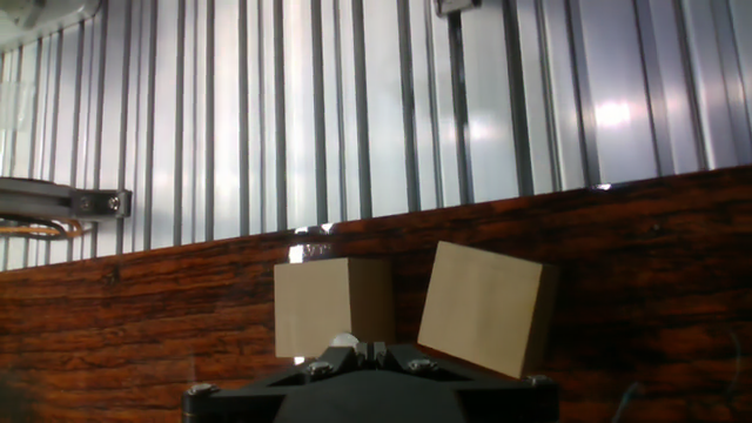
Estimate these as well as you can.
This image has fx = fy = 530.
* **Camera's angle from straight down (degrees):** 29
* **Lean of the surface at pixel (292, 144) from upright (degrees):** 90
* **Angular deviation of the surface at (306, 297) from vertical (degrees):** 89
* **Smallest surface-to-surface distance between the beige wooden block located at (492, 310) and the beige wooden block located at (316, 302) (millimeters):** 43
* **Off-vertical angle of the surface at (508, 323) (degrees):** 88
